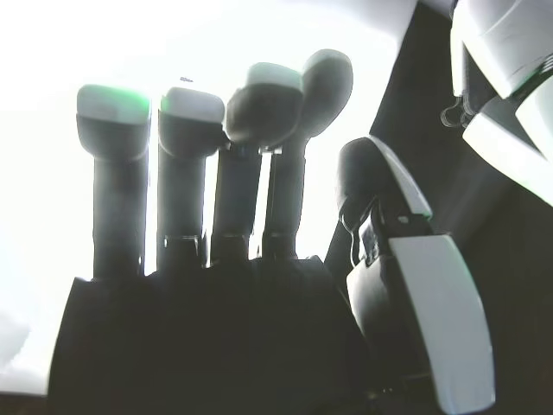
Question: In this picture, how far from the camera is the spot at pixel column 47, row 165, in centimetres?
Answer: ~32.5 centimetres

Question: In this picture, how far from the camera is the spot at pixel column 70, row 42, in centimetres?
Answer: ~28.1 centimetres

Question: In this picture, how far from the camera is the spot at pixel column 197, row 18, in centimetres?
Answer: ~32.3 centimetres

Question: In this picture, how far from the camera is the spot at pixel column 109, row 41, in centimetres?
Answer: ~29.6 centimetres

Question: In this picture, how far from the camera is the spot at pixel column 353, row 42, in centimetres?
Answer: ~42.9 centimetres

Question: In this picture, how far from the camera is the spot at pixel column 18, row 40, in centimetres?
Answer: ~26.0 centimetres

